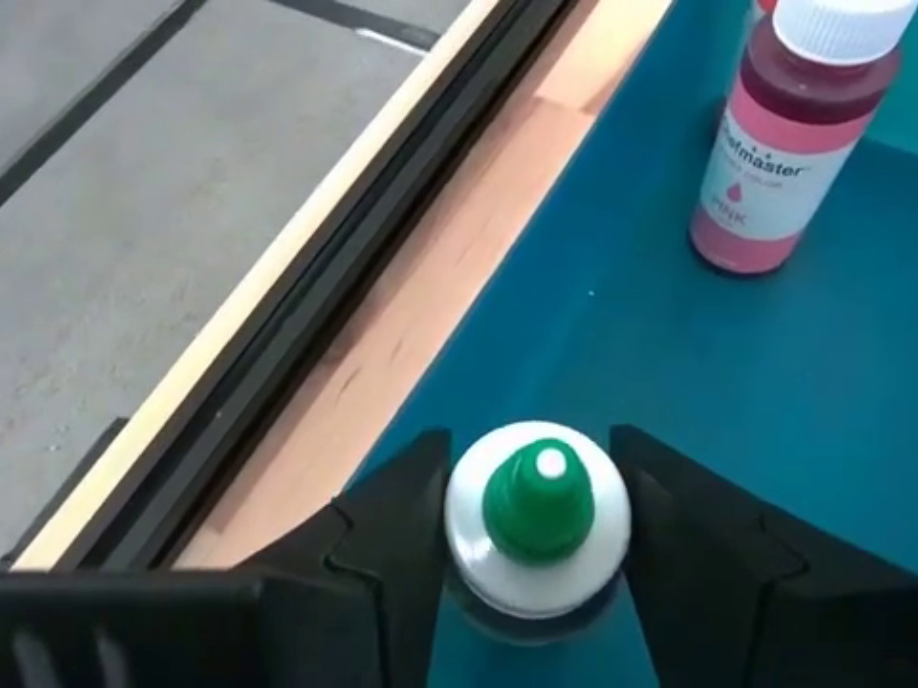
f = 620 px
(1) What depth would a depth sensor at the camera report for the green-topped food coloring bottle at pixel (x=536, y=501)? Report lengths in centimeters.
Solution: 7.9
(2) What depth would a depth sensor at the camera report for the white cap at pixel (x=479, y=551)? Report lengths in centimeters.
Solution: 8.6
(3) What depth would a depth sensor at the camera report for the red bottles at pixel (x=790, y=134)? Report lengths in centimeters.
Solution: 15.2
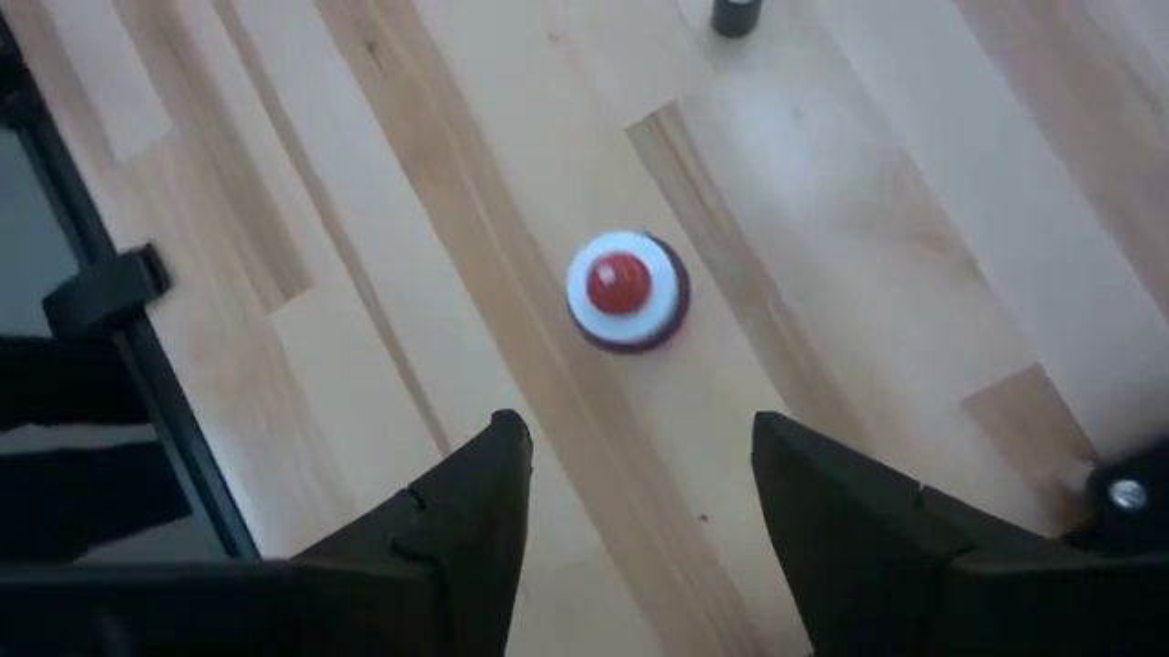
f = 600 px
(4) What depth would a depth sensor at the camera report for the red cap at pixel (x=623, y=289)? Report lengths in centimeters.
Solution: 14.2
